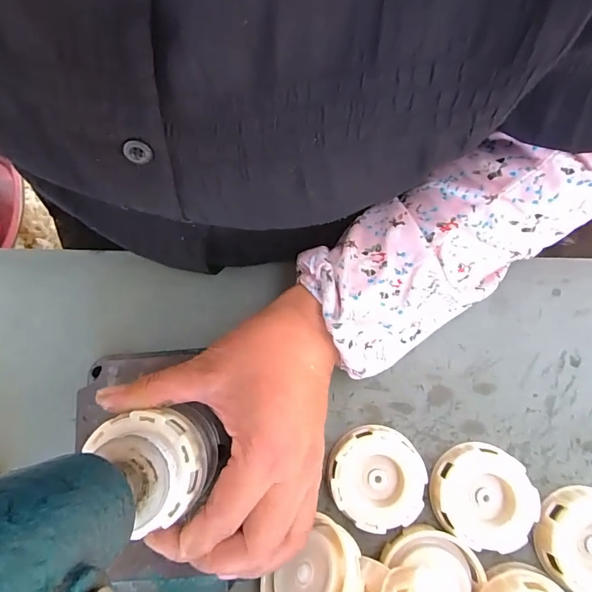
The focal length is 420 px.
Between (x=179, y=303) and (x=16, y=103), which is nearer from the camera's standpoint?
(x=16, y=103)

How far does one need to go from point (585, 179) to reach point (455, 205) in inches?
2.70

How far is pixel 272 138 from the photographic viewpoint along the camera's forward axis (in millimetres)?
183

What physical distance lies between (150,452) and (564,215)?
256mm

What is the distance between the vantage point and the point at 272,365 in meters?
0.222

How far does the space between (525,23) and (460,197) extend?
111 mm

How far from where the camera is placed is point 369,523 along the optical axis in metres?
0.264

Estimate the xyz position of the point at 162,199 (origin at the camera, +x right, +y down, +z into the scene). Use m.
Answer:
(-0.066, -0.048, 0.207)

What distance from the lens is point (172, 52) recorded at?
0.165 meters

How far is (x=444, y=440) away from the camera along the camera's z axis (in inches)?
11.41

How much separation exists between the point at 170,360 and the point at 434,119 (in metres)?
0.206

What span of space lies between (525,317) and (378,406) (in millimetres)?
124

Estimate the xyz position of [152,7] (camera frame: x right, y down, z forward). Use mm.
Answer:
(-55, -111, 161)

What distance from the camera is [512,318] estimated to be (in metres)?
0.301

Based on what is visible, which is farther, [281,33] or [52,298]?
[52,298]

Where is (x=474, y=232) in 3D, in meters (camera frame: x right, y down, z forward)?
(0.103, -0.037, 0.242)

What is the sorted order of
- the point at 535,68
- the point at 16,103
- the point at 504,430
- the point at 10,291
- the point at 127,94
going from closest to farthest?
the point at 535,68 < the point at 127,94 < the point at 16,103 < the point at 504,430 < the point at 10,291

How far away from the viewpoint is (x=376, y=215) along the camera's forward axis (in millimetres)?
257

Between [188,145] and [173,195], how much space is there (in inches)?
1.08

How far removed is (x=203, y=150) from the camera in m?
0.189

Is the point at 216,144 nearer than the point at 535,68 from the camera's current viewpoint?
No

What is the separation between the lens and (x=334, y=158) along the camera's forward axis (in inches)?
7.41

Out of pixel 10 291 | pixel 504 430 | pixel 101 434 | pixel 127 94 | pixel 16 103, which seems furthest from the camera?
pixel 10 291
